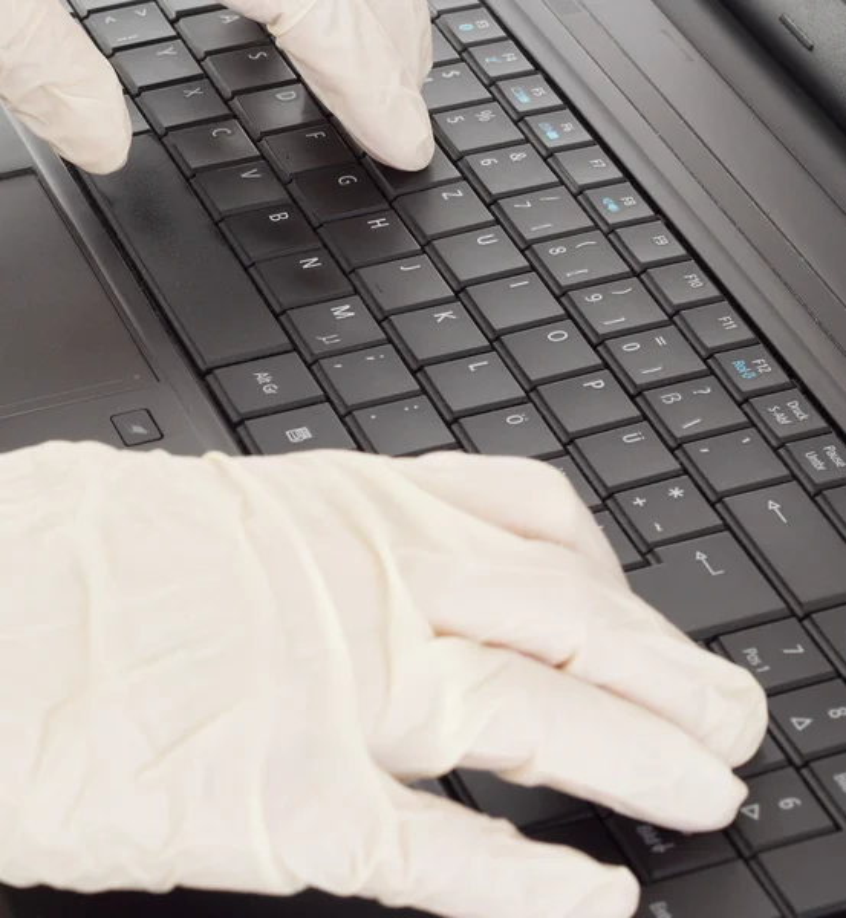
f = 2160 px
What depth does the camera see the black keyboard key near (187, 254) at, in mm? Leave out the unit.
513
